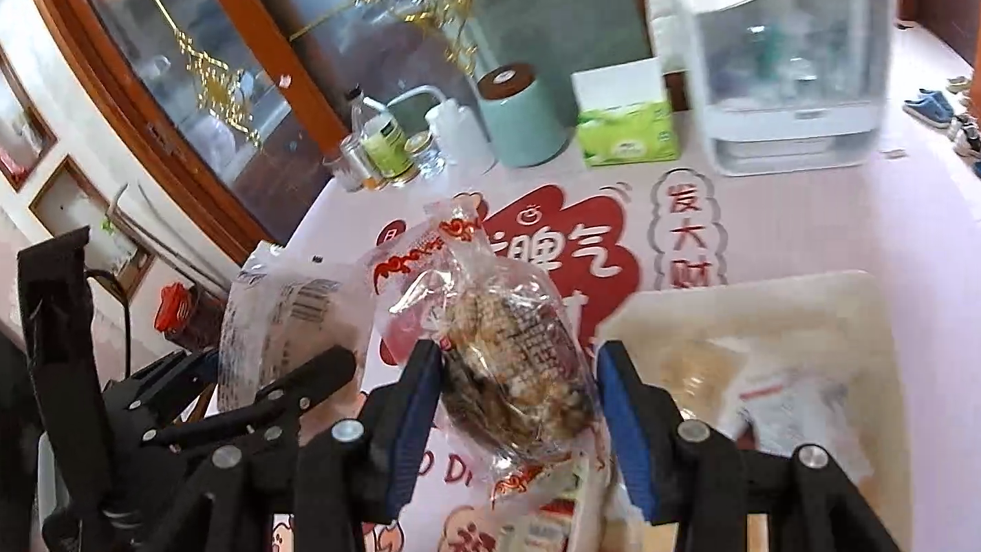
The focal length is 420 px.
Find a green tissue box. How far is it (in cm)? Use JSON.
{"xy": [626, 125], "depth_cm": 52.2}
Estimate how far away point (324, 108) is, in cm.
73.2
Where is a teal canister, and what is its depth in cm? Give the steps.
Location: (521, 125)
Opposite edges: (493, 69), (544, 162)
Size in the image = √((544 − 493)² + (162 − 69)²) = 106 px
Real size ≈ 16.0 cm
Distance from the camera = focal length × real size / size in the image = 420 × 16.0 / 106 = 63.4 cm
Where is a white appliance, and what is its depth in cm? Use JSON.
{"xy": [786, 56], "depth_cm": 34.9}
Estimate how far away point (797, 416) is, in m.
0.24
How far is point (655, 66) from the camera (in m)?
0.51
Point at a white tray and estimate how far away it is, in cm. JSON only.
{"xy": [855, 297], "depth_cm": 26.9}
